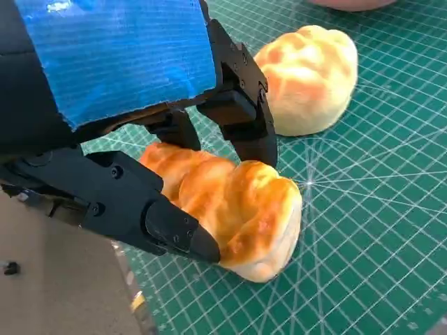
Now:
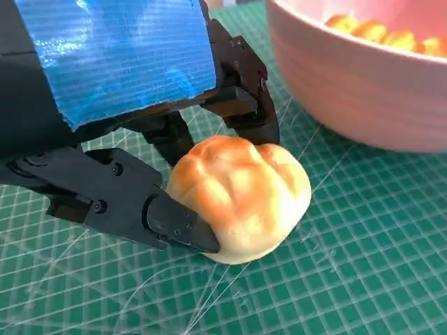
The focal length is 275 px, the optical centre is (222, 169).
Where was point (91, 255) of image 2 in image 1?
hidden
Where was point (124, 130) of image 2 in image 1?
hidden
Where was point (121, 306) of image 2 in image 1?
hidden
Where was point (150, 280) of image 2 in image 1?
hidden
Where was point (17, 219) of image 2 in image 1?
hidden
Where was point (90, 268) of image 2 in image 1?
hidden
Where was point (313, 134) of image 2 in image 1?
hidden
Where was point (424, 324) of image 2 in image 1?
out of view
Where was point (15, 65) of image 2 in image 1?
on the gripper
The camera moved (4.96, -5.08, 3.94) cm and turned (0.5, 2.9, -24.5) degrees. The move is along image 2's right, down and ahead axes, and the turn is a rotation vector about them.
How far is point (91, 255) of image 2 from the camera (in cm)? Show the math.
Same point in image 1: hidden, so can't triangulate
Estimated depth ≈ 16.3 cm
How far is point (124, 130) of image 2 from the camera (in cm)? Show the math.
Same point in image 1: hidden, so can't triangulate
Estimated depth ≈ 22.5 cm
